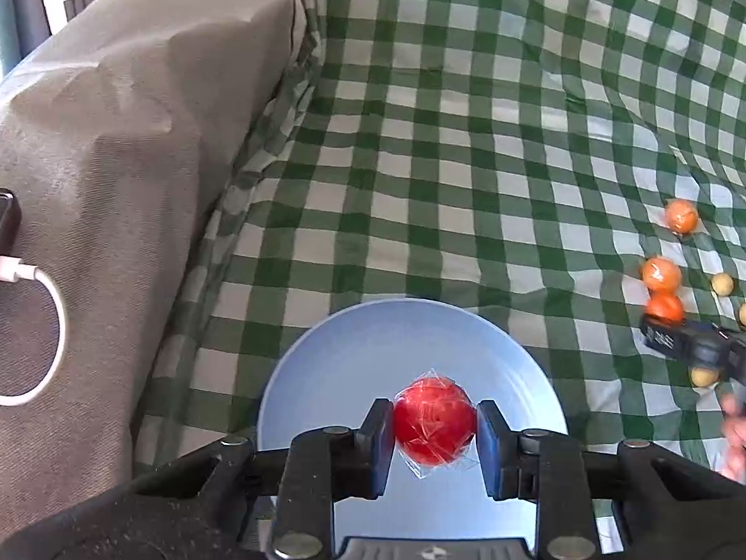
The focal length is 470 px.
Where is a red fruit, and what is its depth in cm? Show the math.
Position in the image: (435, 412)
Opposite edges: (408, 387), (458, 455)
Apparent span = sqrt((458 - 408)**2 + (455 - 387)**2) = 84 px
Actual span ~ 2.6 cm
Distance = focal length * actual span / apparent span = 470 * 2.6 / 84 = 14.5 cm
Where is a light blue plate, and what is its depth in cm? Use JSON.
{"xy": [369, 350], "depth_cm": 31.7}
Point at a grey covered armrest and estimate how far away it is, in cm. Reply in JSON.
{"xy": [115, 136], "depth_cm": 20.3}
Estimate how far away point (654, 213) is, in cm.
49.6
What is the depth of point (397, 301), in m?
0.327
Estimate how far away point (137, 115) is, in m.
0.219
